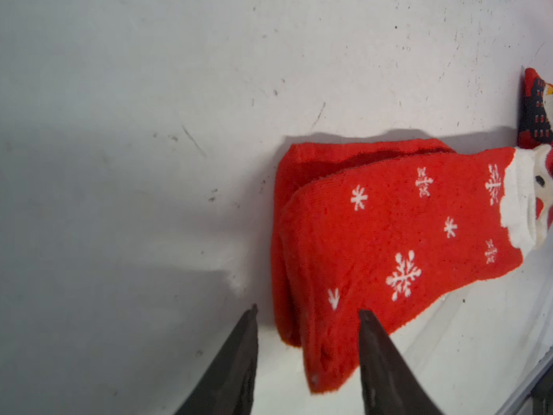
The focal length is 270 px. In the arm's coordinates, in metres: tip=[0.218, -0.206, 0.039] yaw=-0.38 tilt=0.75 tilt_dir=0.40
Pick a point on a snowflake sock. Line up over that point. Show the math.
Snowflake sock: at (421, 221)
Going straight down, the gripper lands at: (312, 325)
Offset right in the picture ≈ 0.066 m
Offset up in the picture ≈ 0.029 m
Picture right, in the arm's axes = (cos(yaw), sin(yaw)) = (cos(-0.38), sin(-0.38)) = (0.929, -0.371)
Picture up, in the arm's axes = (-sin(yaw), cos(yaw)) = (0.371, 0.929)
Move = offset right × picture right + offset up × picture up = 0.066 × (0.929, -0.371) + 0.029 × (0.371, 0.929) = (0.072, 0.002) m
Target = tip + move = (0.218, -0.206) + (0.072, 0.002) = (0.290, -0.204) m
Length of the move = √(0.072² + 0.002²) = 0.072 m
Lined up before the move (within 0.02 m)? 0.072 ≥ 0.02, so no
